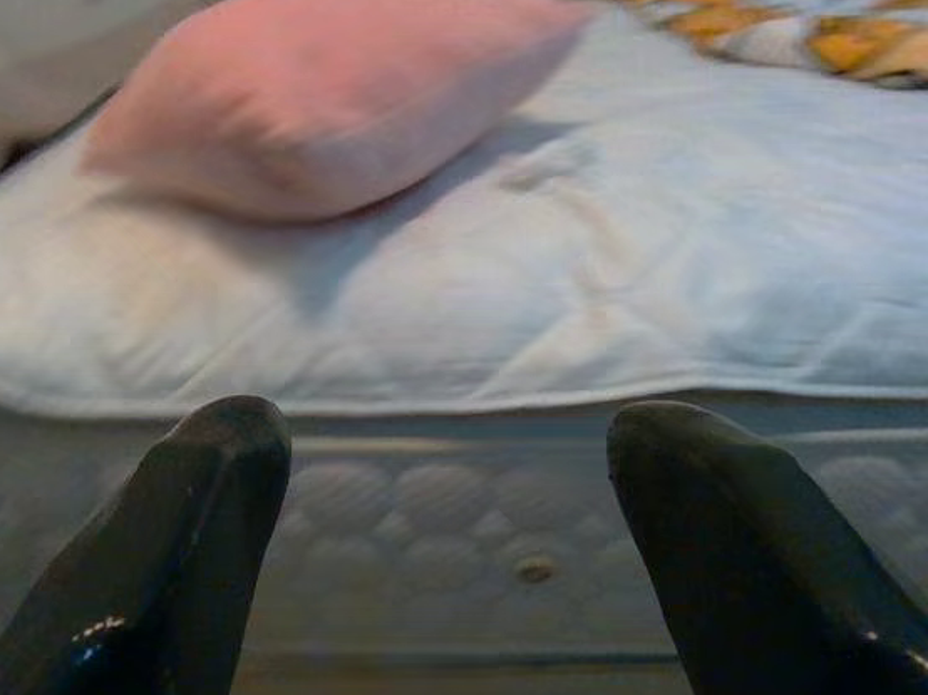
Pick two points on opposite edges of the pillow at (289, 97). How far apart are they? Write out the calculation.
Physical span ~ 33.2 cm
Opposite edges: (114, 97), (525, 97)
Span in pixels = 525 - 114 = 411 px
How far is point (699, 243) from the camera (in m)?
0.481
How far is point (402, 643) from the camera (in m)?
0.553
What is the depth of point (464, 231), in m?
0.509
